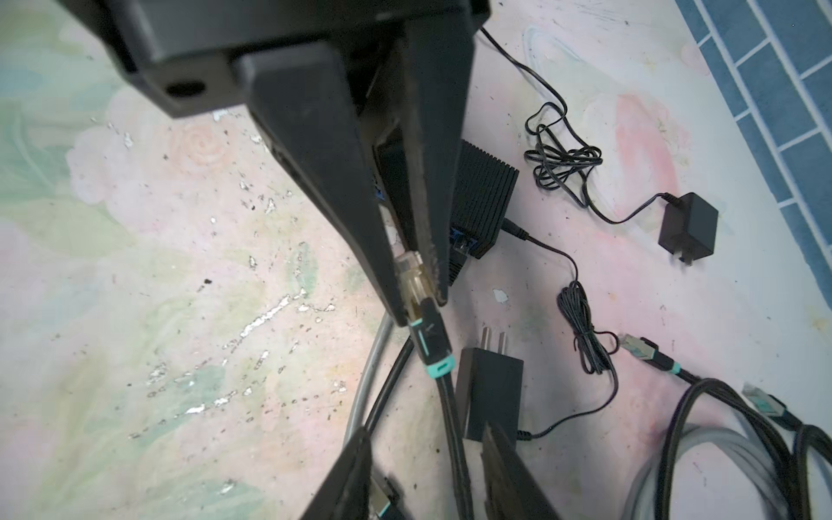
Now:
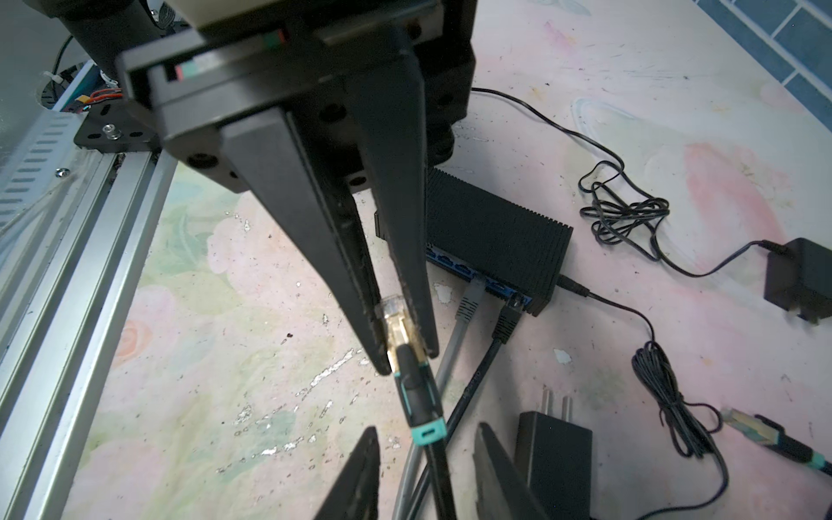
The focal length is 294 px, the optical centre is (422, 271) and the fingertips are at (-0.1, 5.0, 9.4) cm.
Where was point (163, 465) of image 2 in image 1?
[50, 440]
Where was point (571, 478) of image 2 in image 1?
[505, 401]
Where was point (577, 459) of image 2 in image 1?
[510, 384]
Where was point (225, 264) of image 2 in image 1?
[101, 191]
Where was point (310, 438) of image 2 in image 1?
[244, 391]
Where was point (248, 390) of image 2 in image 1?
[158, 346]
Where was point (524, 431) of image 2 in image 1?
[465, 365]
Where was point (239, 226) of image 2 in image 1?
[117, 140]
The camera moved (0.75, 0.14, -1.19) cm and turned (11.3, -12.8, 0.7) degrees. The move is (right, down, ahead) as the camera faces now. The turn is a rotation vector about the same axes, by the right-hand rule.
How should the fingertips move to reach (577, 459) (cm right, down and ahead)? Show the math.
In image 1: (510, 384)
Lens distortion: small
Corrected for the turn = (510, 384) rotated by (-11.3, 12.8, -0.7) degrees = (606, 473)
Shift in x = 606 - 577 = 29 px
Pixels from centre = 606 - 422 = 184 px
Depth = (focal length * move right - pixels from centre * move ahead) / shift = (294 * 0.75 - 184 * (-1.19)) / 29 = (220.5 - (-218.96)) / 29 = 439.46 / 29 = 15.2 cm
Right of the camera ≈ 8.0 cm
Down from the camera ≈ 9.1 cm
From the fingertips = (right, down, depth) - fingertips = (8.0, 9.1, 15.2) - (-0.1, 5.0, 9.4) = (8.1, 4.1, 5.8) cm
Is that point where the fingertips would close? no
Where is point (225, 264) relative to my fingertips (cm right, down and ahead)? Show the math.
In image 1: (101, 191)
Lens distortion: small
Corrected for the turn = (101, 191) rotated by (-11.3, 12.8, -0.7) degrees = (224, 262)
Shift in y = 262 - 264 = -2 px, too small to triangulate
Depth ≈ 22.9 cm
Right of the camera ≈ -15.5 cm
Down from the camera ≈ -0.5 cm
From the fingertips = (right, down, depth) - fingertips = (-15.5, -0.5, 22.9) - (-0.1, 5.0, 9.4) = (-15.4, -5.5, 13.5) cm
Is that point where the fingertips would close? no
